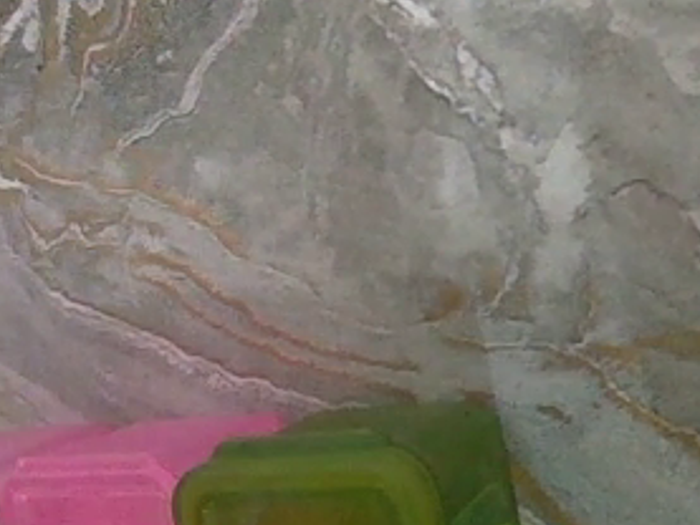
Input: How far is the surface at (564, 180) from me, looking through this camera (inches)?
Output: ~3.9 inches
Input: Which lies at a shorter distance from the camera: the surface at (165, 432) or the surface at (478, 6)?
Output: The surface at (478, 6)
Input: what is distance of the surface at (226, 87) to the camera
Answer in inches.
Output: ~4.7 inches
Input: Less than 2 inches between the lens and the surface at (317, 140)?
Output: Nope
Input: Along the viewing direction, how far away is the surface at (170, 190) (inches)?
Output: ~5.0 inches
Input: What depth does the camera see the surface at (125, 205) at (inches)?
Output: ~5.2 inches
